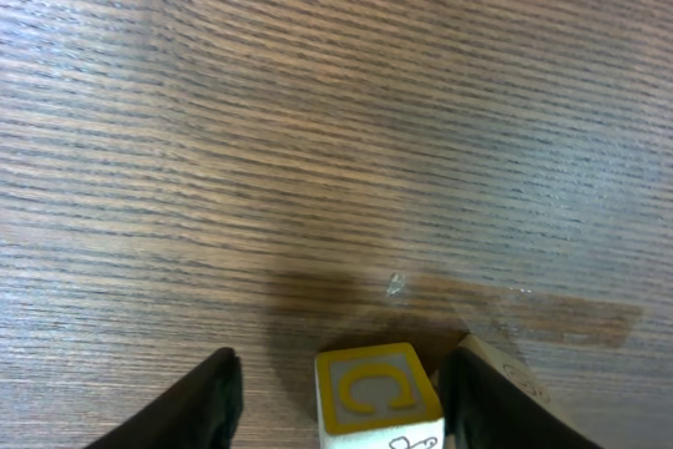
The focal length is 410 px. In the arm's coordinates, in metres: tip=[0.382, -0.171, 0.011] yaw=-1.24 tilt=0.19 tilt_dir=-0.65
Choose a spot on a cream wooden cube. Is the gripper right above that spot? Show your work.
Cream wooden cube: at (380, 413)
Where the gripper would land: (332, 316)
Offset right in the picture ≈ 0.009 m
Offset up in the picture ≈ -0.011 m
Picture right, in the arm's axes = (cos(yaw), sin(yaw)) = (cos(-1.24), sin(-1.24)) = (0.325, -0.946)
Picture up, in the arm's axes = (-sin(yaw), cos(yaw)) = (0.946, 0.325)
Move = offset right * picture right + offset up * picture up = 0.009 * (0.325, -0.946) + (-0.011) * (0.946, 0.325) = (-0.007, -0.012) m
Target = tip + move = (0.382, -0.171) + (-0.007, -0.012) = (0.375, -0.183) m
Length of the move = sqrt((-0.007)^2 + (-0.012)^2) = 0.014 m
Lined up (within 0.02 m)? 0.014 < 0.02, so yes
